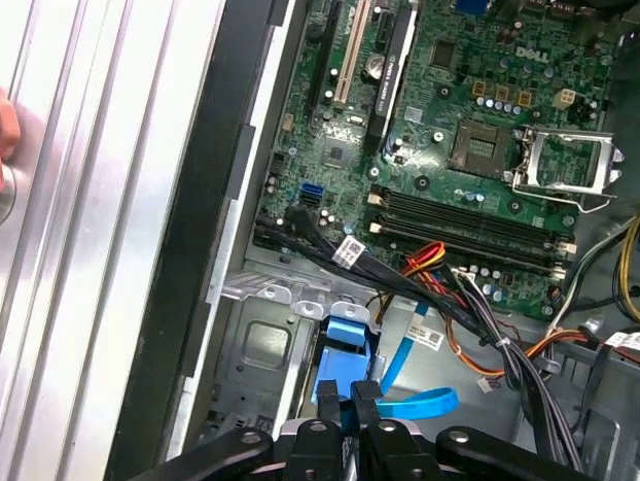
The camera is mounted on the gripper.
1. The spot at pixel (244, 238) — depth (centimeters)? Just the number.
29.6
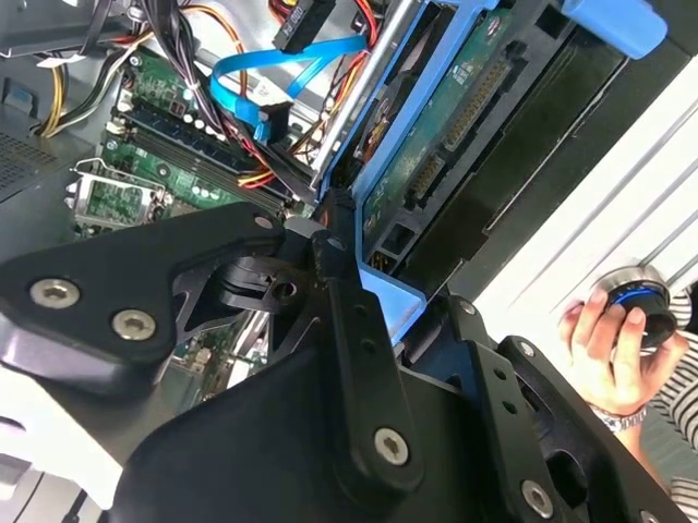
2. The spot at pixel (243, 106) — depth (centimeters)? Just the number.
17.6
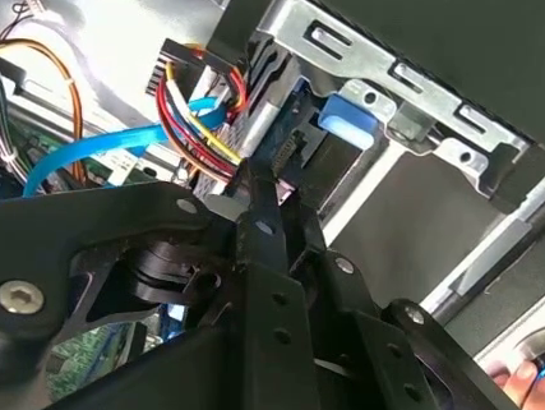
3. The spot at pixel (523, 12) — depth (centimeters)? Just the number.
12.3
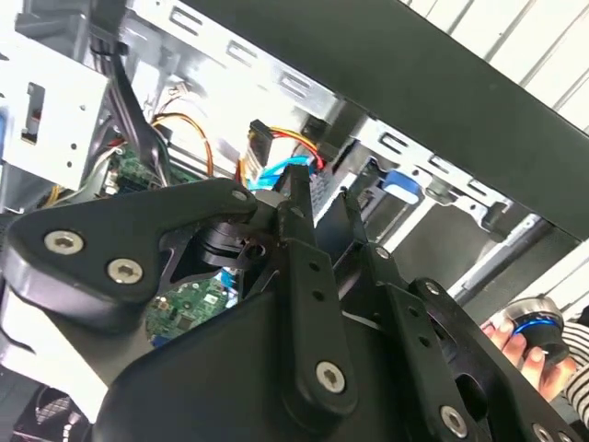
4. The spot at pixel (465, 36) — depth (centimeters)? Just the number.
28.4
